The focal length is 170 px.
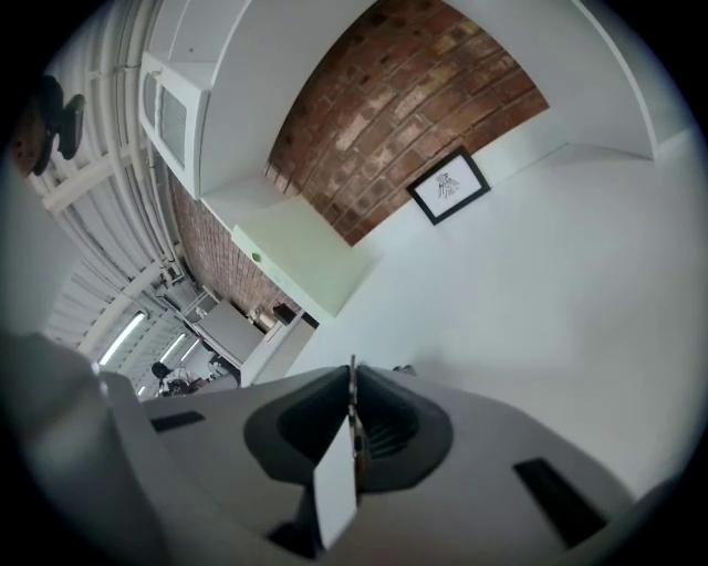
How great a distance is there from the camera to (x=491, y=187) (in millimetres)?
271

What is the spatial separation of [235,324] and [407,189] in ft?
7.96

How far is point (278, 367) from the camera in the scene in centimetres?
80.3

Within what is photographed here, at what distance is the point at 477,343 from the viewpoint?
0.12m

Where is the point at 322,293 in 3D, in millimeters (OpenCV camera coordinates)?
(-84, 25, 404)

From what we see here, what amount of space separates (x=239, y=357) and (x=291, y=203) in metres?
2.17

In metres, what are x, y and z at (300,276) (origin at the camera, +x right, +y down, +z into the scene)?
(-0.132, -0.015, 0.380)

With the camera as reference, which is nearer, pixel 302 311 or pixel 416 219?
pixel 416 219

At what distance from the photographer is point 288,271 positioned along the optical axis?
365mm

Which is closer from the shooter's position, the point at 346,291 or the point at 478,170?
the point at 478,170

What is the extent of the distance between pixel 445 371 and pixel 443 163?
37.7 centimetres

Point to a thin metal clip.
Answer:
[352,379]

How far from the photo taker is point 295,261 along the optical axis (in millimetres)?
387

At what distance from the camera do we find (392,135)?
1.141ft

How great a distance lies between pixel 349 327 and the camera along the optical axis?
0.31 meters

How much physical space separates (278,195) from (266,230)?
231mm

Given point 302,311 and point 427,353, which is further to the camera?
point 302,311

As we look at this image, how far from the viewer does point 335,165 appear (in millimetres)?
457
